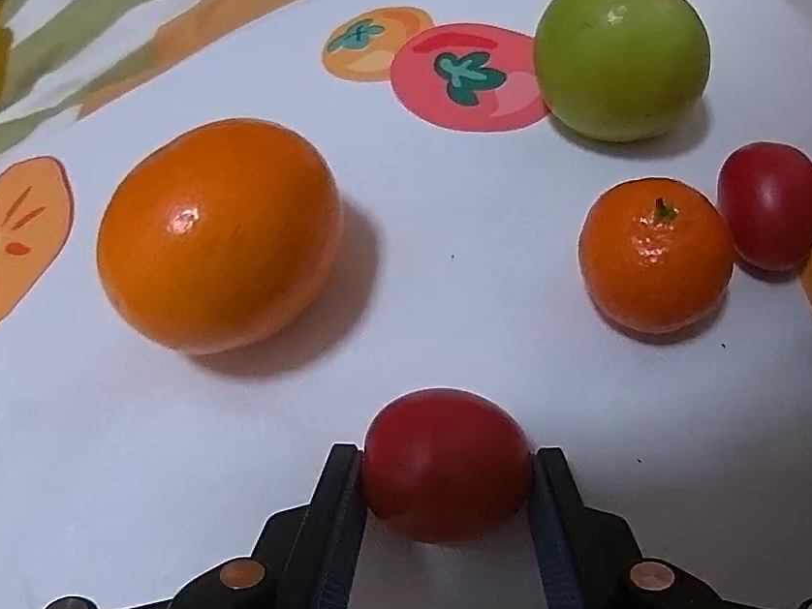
1. From the red tomato seen at column 444, row 464, how far is the orange fruit seen at column 218, row 236 in cm? A rough figure will do. Leave out the unit.
6
2. Measured side to side, is the red tomato seen at column 444, row 464 larger than 2 cm?
yes
3. What's the camera depth reading for the orange fruit seen at column 218, row 236 in cm? A rough figure will do. Leave out the unit.
12
4. What distance is the red tomato seen at column 444, row 464 from the camera at in cm? A rough figure will do. Leave out the unit.
11
